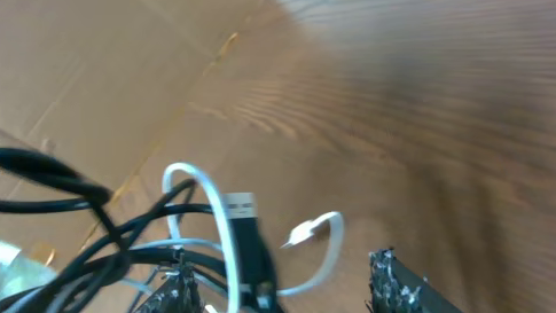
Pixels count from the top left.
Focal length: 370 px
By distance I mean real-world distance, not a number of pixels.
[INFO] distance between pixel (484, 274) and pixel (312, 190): 172 mm
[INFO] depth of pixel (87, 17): 734 mm
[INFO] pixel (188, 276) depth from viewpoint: 95 mm
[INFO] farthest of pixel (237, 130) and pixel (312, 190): pixel (237, 130)
